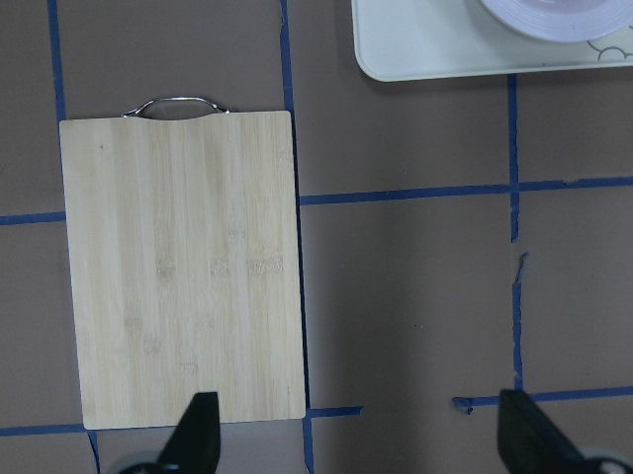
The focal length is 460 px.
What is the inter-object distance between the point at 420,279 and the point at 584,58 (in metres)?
0.29

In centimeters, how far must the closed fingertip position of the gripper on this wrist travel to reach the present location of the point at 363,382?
37.0

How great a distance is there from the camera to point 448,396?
1.697ft

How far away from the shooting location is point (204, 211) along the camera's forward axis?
1.603ft

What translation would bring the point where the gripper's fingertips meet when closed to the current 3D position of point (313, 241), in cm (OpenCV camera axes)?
(-1.9, -5.5, 34.1)

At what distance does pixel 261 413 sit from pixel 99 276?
0.23 m

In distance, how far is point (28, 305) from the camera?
19.59 inches

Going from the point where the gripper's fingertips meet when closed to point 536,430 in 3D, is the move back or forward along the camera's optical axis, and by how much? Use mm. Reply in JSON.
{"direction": "back", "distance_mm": 40}

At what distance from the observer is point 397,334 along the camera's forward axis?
0.51 meters

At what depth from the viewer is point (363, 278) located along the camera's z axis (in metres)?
0.51

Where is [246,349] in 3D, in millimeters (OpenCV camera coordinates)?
(-79, 120, 500)

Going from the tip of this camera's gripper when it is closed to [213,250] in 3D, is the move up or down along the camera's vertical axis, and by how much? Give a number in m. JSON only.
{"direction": "up", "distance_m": 0.045}

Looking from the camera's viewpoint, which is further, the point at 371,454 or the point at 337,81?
the point at 371,454

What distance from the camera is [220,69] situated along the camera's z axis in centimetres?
48.5

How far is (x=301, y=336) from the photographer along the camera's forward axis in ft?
1.65

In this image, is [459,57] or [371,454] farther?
[371,454]

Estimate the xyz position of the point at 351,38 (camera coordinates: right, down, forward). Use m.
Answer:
(0.034, -0.213, 0.485)

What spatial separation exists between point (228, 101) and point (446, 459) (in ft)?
1.53

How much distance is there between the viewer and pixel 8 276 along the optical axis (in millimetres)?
495

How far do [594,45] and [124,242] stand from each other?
546mm

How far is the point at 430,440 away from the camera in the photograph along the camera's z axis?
521 mm

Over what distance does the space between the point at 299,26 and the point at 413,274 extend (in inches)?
11.52

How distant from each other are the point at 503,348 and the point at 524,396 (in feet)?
1.34

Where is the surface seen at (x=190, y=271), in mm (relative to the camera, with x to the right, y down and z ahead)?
(-138, 35, 493)
